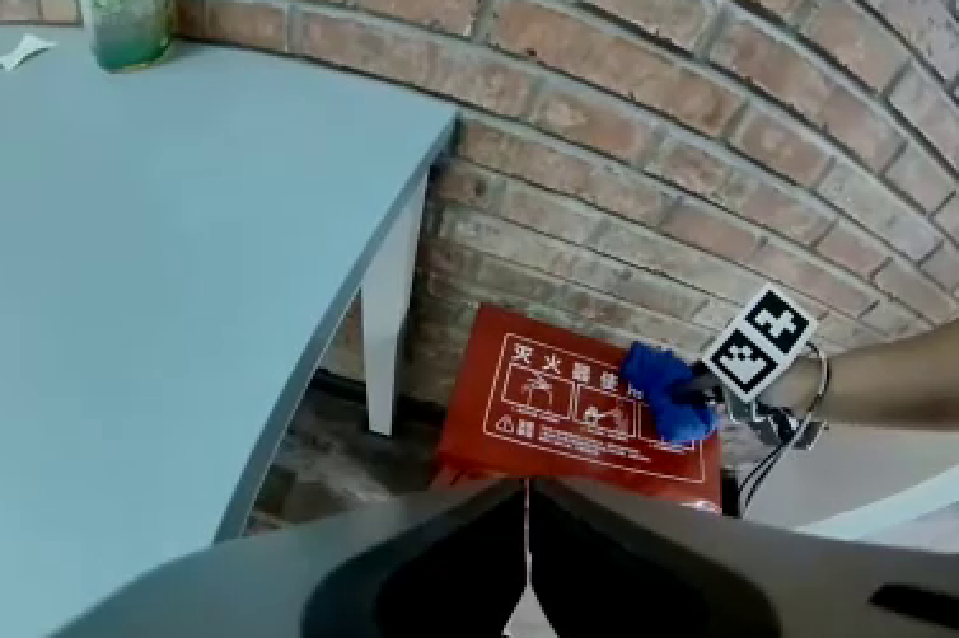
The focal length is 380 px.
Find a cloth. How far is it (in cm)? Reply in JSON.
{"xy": [649, 372], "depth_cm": 48.5}
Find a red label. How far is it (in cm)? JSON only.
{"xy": [543, 400], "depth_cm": 43.9}
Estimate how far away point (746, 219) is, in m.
0.404
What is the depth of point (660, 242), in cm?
44.3
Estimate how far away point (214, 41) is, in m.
0.297
